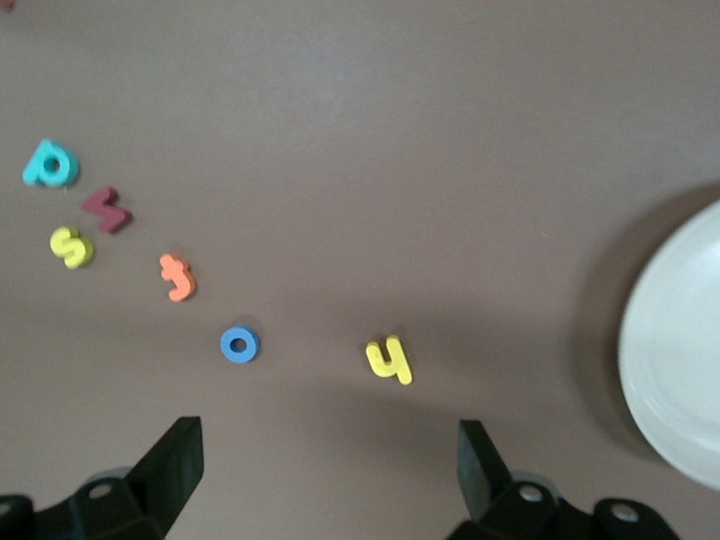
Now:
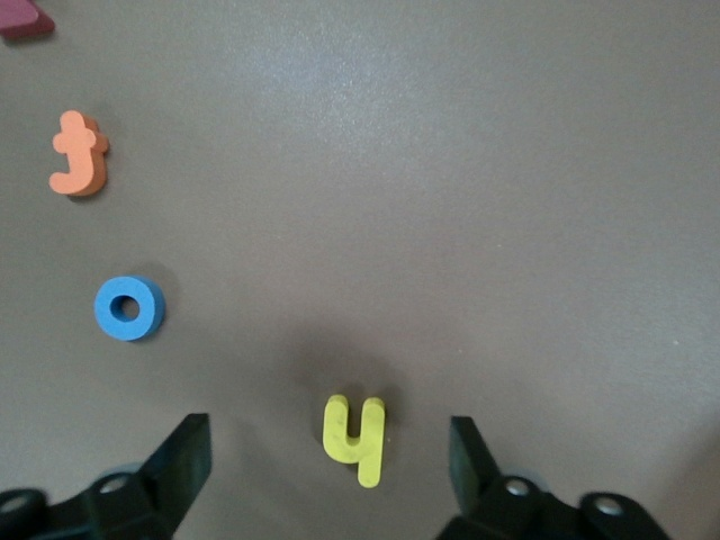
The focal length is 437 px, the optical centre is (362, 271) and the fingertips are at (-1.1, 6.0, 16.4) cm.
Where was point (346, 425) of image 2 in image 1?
[381, 356]
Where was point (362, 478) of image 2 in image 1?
[402, 380]
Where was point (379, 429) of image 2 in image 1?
[400, 351]
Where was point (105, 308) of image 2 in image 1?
[228, 350]
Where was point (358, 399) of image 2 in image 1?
[383, 340]
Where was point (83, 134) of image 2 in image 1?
[175, 264]
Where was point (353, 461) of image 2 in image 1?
[393, 373]
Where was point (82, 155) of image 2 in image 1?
[180, 276]
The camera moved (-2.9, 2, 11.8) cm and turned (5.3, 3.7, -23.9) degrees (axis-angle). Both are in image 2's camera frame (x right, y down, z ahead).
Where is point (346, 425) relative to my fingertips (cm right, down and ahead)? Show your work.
Match in image 1: (381, 356)
Lens distortion: small
Without the rotation = (381, 356) rotated by (-5.3, -3.7, 23.9) degrees = (308, 392)
Disparity in x = 308 - 346 = -38 px
Pixels from centre = 308 - 362 = -54 px
Depth = (focal length * move right - pixels from centre * move ahead) / disparity = (437 * (-2.9) - (-54) * 11.8) / (-38) = (-1267.3 - (-637.2)) / (-38) = -630.1 / (-38) = 16.6 cm
Right of the camera = (x - centre x) * depth / focal length = (346 - 362) * 16.6 / 437 = -0.6 cm
Down from the camera = (y - centre y) * depth / focal length = (425 - 271) * 16.6 / 437 = 5.8 cm
From the fingertips = (right, down, depth) - fingertips = (-0.6, 5.8, 16.6) - (-1.1, 6.0, 16.4) = (0.5, -0.2, 0.2) cm
Between the fingers? yes
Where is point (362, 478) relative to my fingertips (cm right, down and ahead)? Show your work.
Match in image 1: (402, 380)
Lens distortion: small
Without the rotation = (402, 380) rotated by (-5.3, -3.7, 23.9) degrees = (318, 424)
Disparity in y = 424 - 478 = -54 px
Pixels from centre = 424 - 271 = 153 px
Depth = (focal length * move down - pixels from centre * move ahead) / disparity = (437 * 2 - 153 * 11.8) / (-54) = (874 - 1805.4) / (-54) = -931.4 / (-54) = 17.2 cm
Right of the camera = (x - centre x) * depth / focal length = (362 - 362) * 17.2 / 437 = 0.0 cm
Down from the camera = (y - centre y) * depth / focal length = (478 - 271) * 17.2 / 437 = 8.1 cm
From the fingertips = (right, down, depth) - fingertips = (0.0, 8.1, 17.2) - (-1.1, 6.0, 16.4) = (1.1, 2.1, 0.8) cm
Between the fingers? no
